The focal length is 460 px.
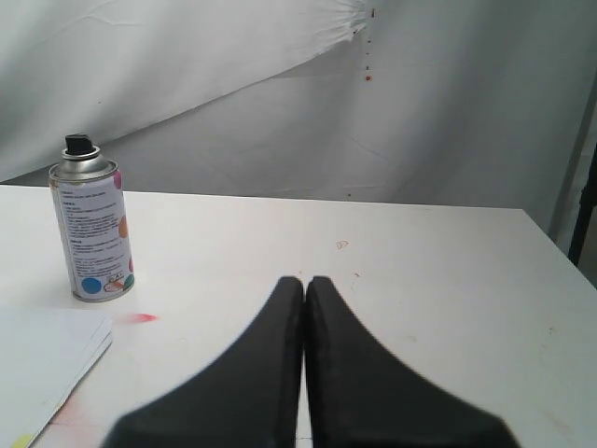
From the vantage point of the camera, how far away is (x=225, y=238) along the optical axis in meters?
0.594

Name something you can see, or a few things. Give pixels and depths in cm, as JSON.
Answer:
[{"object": "spray can", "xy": [91, 227], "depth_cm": 43.0}]

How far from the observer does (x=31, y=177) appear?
0.996 metres

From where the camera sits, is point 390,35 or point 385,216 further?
point 390,35

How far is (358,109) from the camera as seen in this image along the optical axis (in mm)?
941

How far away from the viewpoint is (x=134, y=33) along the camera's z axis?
86.0 centimetres

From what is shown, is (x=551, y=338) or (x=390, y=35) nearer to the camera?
(x=551, y=338)

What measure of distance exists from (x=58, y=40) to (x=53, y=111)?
5.56 inches

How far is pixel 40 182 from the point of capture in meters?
1.001

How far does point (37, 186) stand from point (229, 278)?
0.704 metres

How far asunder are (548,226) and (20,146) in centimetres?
115.5

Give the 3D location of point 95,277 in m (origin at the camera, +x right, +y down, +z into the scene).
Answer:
(-0.197, 0.071, 0.453)

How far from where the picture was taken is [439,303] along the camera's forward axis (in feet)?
1.588

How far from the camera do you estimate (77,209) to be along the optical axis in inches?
16.47

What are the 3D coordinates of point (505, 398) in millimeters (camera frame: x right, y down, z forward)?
(167, 154, 373)

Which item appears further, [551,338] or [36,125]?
[36,125]

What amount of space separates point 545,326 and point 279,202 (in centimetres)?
38.6

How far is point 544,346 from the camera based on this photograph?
0.431 m
